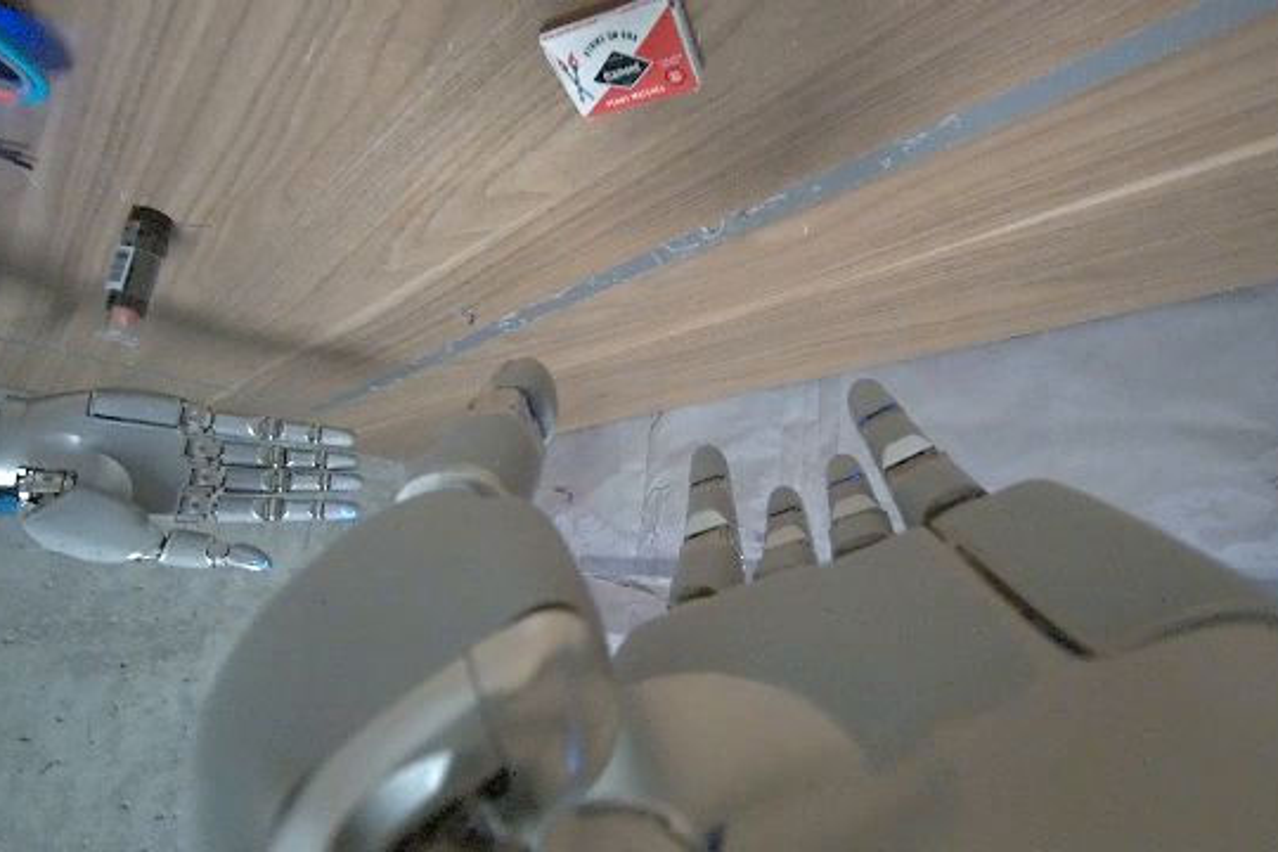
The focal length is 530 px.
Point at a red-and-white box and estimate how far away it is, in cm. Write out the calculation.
Location: (621, 55)
Endpoints: (556, 74), (691, 39)
Size in the image = √((691 - 556)² + (74 - 39)²) = 139 px
Actual size ≈ 5.6 cm
Depth = focal length × actual size / size in the image = 530 × 5.6 / 139 = 21.4 cm
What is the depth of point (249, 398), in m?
0.649
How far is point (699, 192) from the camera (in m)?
0.297
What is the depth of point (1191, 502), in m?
0.371
